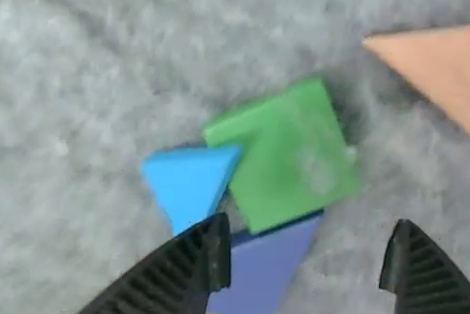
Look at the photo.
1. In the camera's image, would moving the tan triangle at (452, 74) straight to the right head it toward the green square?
no
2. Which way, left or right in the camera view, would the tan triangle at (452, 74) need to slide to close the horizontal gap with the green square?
left
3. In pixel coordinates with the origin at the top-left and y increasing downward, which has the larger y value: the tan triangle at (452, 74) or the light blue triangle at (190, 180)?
the light blue triangle
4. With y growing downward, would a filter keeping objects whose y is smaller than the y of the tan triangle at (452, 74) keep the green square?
no
